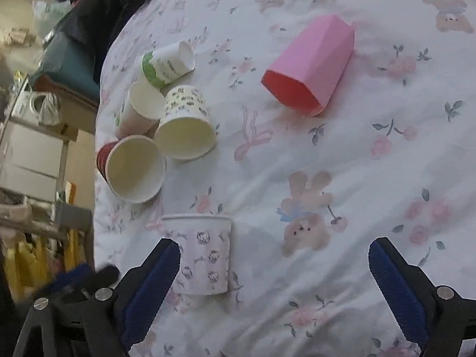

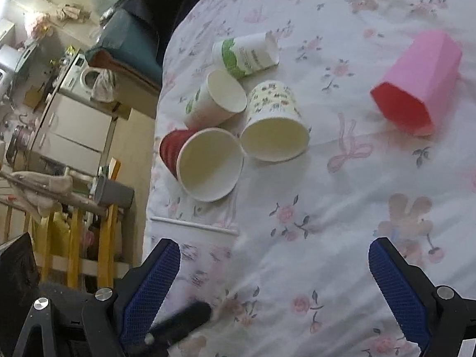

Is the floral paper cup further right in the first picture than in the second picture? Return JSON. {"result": "no"}
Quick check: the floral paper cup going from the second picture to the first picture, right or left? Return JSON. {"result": "left"}
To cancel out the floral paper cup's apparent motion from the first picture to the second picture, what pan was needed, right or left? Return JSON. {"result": "right"}
